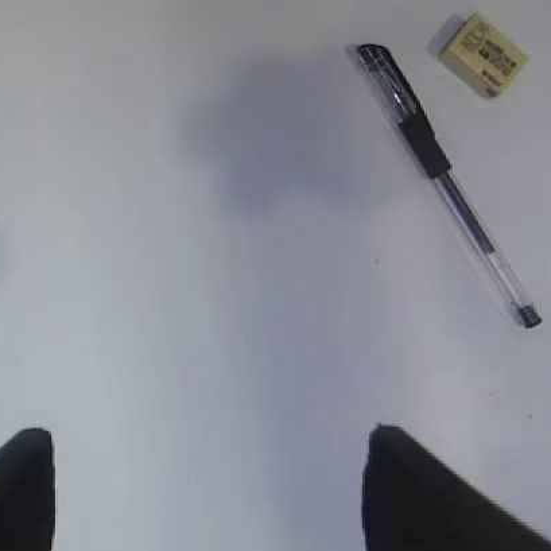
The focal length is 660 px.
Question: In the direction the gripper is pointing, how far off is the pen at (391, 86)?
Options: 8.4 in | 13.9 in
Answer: 8.4 in

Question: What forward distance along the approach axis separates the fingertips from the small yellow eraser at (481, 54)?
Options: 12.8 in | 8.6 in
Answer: 8.6 in

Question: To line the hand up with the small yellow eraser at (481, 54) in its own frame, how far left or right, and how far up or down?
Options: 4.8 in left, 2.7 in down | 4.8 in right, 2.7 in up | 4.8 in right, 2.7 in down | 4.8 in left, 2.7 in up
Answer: 4.8 in right, 2.7 in up

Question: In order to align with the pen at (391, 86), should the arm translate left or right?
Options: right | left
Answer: right

